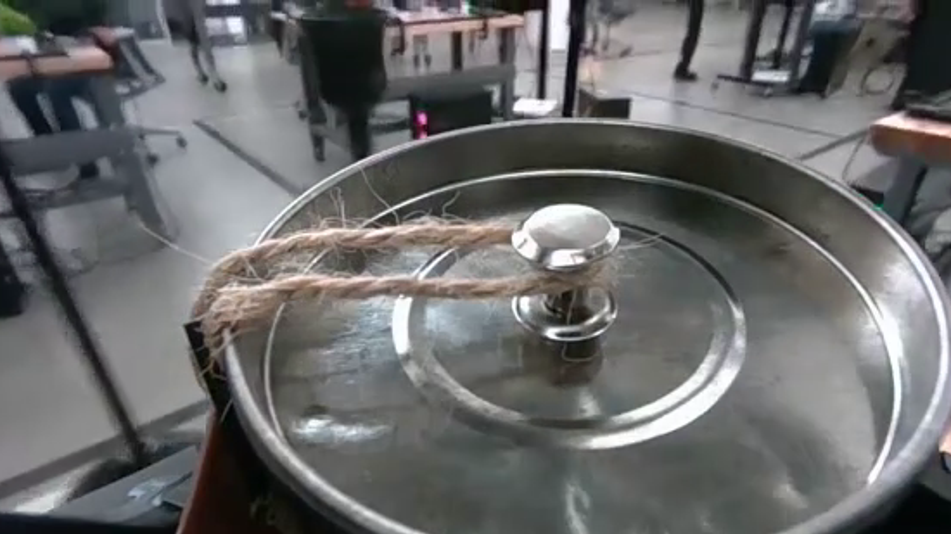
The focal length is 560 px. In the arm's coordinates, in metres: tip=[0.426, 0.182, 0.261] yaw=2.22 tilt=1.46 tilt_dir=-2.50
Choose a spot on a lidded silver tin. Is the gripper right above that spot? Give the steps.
Lidded silver tin: at (583, 346)
Spot straight below the gripper: (551, 413)
Error right in the image: about 0.003 m
Error up in the image: about -0.006 m (measured in the arm's xy plane; from this camera angle, the point appears above the landing spot)
Image right, in the arm's axes = (cos(yaw), sin(yaw)) = (cos(2.22), sin(2.22)) = (-0.605, 0.797)
Image up, in the arm's axes = (-sin(yaw), cos(yaw)) = (-0.797, -0.605)
Move = error right * image right + error up * image up = 0.003 * (-0.605, 0.797) + (-0.006) * (-0.797, -0.605) = (0.003, 0.006) m
Target = tip + move = (0.426, 0.182) + (0.003, 0.006) = (0.429, 0.188) m
Length of the move = sqrt(0.003^2 + 0.006^2) = 0.007 m
Lined up (within 0.02 m)? 0.007 < 0.02, so yes
